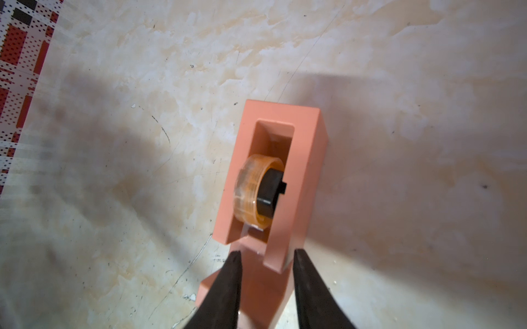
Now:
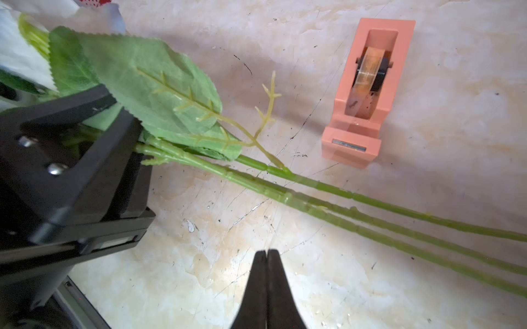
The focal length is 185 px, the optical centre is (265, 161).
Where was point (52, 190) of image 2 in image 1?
out of view
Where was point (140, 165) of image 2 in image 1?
moved
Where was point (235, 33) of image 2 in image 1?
[153, 86]
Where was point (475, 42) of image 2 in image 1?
[448, 94]
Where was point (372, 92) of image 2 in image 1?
[272, 216]
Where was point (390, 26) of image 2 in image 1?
[285, 117]
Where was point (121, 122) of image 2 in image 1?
moved
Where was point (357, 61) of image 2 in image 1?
[244, 171]
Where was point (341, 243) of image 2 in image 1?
out of view
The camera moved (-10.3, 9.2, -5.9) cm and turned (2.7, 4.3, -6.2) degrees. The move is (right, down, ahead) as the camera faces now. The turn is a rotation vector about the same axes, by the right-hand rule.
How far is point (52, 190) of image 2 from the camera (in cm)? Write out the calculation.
Match in image 1: out of view, so can't triangulate
Estimated depth ≈ 8.4 cm
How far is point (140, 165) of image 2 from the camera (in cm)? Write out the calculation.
Match in image 1: it moved, so can't triangulate
Estimated depth ≈ 11.1 cm
